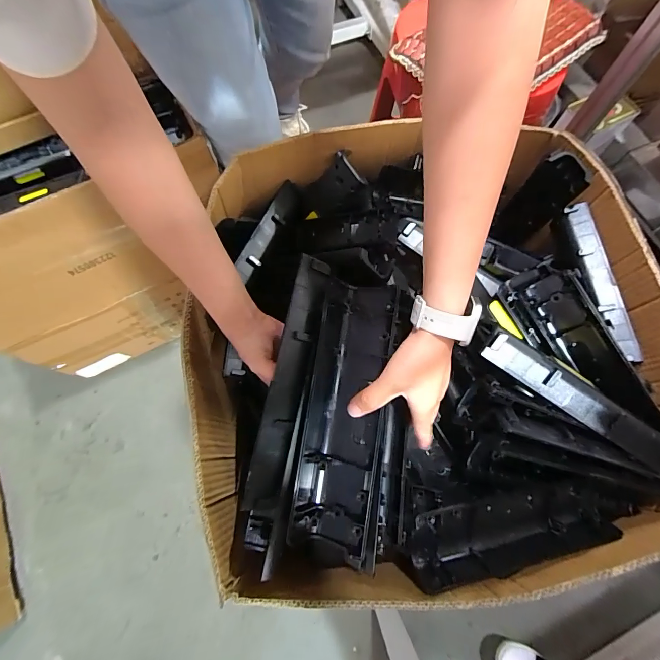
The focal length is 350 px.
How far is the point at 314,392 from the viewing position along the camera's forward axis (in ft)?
1.135

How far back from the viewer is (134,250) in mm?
614

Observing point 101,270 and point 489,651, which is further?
point 489,651

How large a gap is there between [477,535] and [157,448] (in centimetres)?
76.1

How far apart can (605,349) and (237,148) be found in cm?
56.0

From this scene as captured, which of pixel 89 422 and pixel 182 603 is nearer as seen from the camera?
pixel 182 603

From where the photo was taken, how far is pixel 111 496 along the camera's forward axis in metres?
0.813

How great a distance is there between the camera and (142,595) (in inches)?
29.68

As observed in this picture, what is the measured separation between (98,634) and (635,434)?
1021mm

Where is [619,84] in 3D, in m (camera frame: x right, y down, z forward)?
(0.553, -0.467, 0.665)

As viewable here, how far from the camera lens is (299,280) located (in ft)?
1.121

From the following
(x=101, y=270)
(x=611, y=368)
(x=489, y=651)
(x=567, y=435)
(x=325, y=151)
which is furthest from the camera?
(x=489, y=651)

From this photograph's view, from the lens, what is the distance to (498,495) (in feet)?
1.315

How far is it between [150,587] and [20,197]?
3.012 feet

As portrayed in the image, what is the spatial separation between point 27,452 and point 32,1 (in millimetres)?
973

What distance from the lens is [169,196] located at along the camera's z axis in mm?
318

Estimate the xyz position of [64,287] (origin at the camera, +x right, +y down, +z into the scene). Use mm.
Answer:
(-446, -71, 585)

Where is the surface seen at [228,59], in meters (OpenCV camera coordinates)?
(-0.124, -0.332, 0.428)

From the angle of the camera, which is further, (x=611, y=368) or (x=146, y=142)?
(x=611, y=368)

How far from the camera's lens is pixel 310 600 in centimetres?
32.4

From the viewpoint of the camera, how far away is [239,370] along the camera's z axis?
0.528 meters

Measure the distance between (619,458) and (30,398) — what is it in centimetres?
120.6

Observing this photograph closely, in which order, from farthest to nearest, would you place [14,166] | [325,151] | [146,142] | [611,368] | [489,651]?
[14,166] > [489,651] > [325,151] > [611,368] > [146,142]
